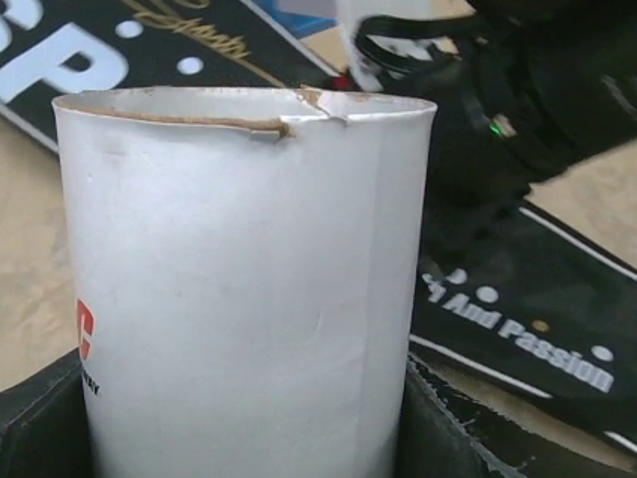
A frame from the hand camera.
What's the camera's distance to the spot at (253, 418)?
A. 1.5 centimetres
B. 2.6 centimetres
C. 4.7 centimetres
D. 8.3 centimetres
D

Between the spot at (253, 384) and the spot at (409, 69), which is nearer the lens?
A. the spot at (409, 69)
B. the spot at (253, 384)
B

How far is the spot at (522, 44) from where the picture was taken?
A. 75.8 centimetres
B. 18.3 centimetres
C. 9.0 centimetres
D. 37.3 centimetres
B

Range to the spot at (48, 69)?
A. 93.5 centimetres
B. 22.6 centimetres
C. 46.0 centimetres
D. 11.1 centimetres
C

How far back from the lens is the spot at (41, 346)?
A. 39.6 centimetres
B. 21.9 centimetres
A

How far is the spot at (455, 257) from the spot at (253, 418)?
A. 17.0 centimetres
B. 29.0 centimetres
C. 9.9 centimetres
A

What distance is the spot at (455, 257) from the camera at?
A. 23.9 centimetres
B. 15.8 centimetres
A

